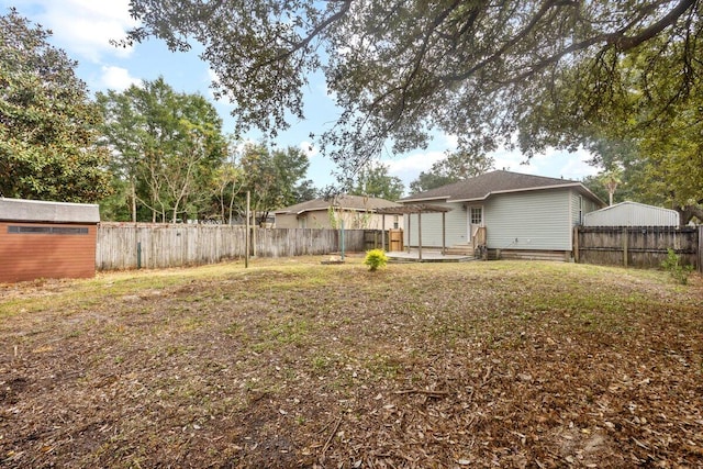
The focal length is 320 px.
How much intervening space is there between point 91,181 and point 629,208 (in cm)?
2220

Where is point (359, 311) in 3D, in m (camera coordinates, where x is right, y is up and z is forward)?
(0.13, -1.21, 5.03)

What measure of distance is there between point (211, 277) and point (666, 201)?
2536 centimetres

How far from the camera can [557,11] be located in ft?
16.9

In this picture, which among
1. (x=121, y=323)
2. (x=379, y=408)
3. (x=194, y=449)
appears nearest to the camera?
(x=194, y=449)

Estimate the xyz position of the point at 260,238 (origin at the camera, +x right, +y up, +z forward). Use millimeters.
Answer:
(-4445, -215, 15719)

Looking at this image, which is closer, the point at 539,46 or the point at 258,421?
the point at 258,421

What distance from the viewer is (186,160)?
66.5 ft

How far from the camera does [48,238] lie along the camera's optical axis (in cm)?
884

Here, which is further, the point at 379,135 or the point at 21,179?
the point at 21,179

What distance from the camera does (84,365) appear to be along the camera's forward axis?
3.30 metres

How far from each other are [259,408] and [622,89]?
26.1ft

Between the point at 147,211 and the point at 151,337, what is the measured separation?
82.0 feet

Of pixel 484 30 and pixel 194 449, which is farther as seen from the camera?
pixel 484 30

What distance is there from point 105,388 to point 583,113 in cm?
840

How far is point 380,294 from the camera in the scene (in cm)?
611

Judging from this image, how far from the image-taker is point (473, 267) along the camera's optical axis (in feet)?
32.7

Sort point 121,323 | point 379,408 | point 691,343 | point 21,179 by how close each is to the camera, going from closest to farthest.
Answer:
point 379,408 → point 691,343 → point 121,323 → point 21,179

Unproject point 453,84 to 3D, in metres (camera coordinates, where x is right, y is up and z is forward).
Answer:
(1.80, 2.66, 5.67)

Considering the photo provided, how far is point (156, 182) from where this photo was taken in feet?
66.6

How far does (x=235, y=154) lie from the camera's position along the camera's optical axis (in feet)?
70.1

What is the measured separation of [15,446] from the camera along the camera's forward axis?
2156 millimetres

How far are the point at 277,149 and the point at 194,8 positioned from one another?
83.7 ft
